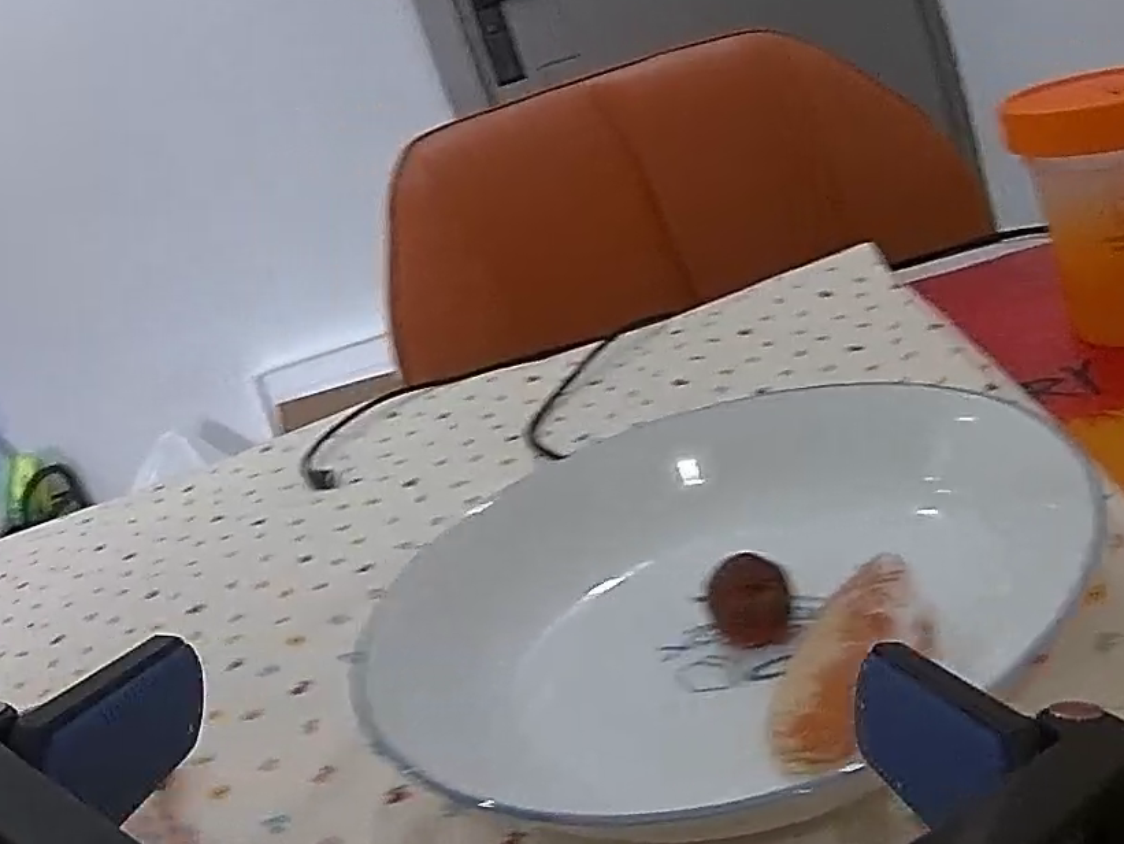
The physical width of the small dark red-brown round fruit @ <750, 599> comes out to 1.0in.
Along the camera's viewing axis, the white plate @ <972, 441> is 11.6in out.
